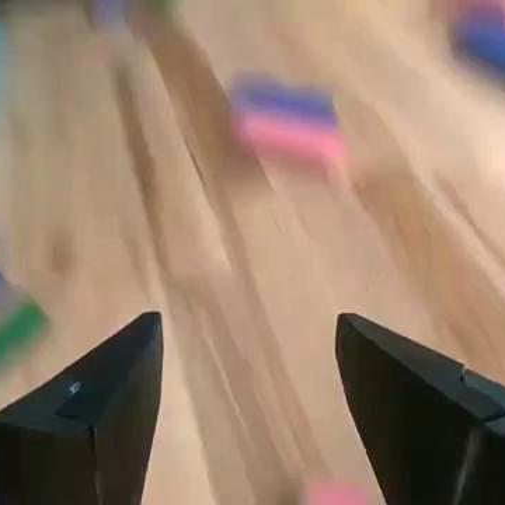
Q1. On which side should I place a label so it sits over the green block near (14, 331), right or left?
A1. Left

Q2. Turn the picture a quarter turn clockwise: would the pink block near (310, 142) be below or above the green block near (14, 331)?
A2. Below

